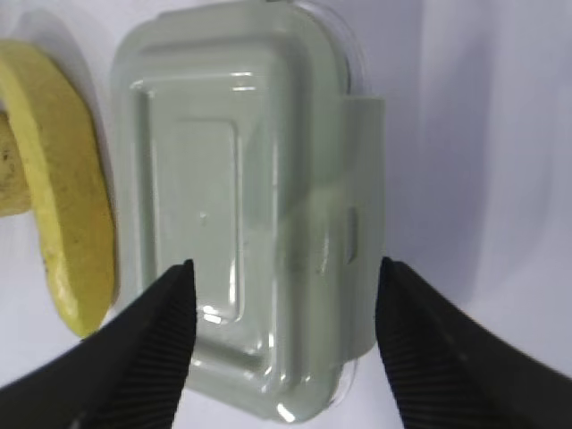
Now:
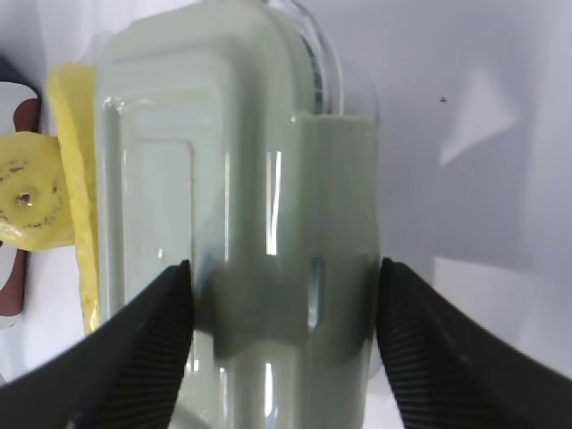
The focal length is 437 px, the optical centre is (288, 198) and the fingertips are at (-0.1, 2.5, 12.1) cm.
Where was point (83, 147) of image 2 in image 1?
[38, 113]
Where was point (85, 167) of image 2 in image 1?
[39, 132]
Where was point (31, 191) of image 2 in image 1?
out of view
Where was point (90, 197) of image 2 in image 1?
[49, 159]
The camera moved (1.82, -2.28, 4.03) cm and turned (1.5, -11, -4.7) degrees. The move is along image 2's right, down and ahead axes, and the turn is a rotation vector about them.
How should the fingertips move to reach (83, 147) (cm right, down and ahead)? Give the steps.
Same point in image 1: (38, 113)
Lens distortion: small
Corrected for the turn = (38, 113) rotated by (-1.5, 11, 4.7) degrees = (147, 116)
Parallax in x = 147 − 83 = 64 px
Pixels from centre = 147 − 288 = -141 px
Depth = (focal length × move right − pixels from centre × move ahead) ÷ parallax = (437 × 1.82 − (-141) × 4.03) ÷ 64 = (795.34 − (-568.23)) ÷ 64 = 1363.57 ÷ 64 = 21.3 cm
Right of the camera = (x − centre x) × depth ÷ focal length = (83 − 288) × 21.3 ÷ 437 = -10.0 cm
Down from the camera = (y − centre y) × depth ÷ focal length = (147 − 198) × 21.3 ÷ 437 = -2.5 cm
From the fingertips = (right, down, depth) − fingertips = (-10.0, -2.5, 21.3) − (-0.1, 2.5, 12.1) = (-9.9, -5.0, 9.2) cm
If I closed now, would that point be between the fingertips? no
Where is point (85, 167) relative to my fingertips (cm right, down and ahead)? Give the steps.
Same point in image 1: (39, 132)
Lens distortion: small
Corrected for the turn = (39, 132) rotated by (-1.5, 11, 4.7) degrees = (146, 133)
Parallax in x = 146 − 85 = 61 px
Pixels from centre = 146 − 288 = -142 px
Depth = (focal length × move right − pixels from centre × move ahead) ÷ parallax = (437 × 1.82 − (-142) × 4.03) ÷ 61 = (795.34 − (-572.26)) ÷ 61 = 1367.6 ÷ 61 = 22.4 cm
Right of the camera ≈ -10.3 cm
Down from the camera ≈ -1.6 cm
From the fingertips = (right, down, depth) − fingertips = (-10.3, -1.6, 22.4) − (-0.1, 2.5, 12.1) = (-10.2, -4.1, 10.3) cm
If I closed now, would that point be between the fingertips? no
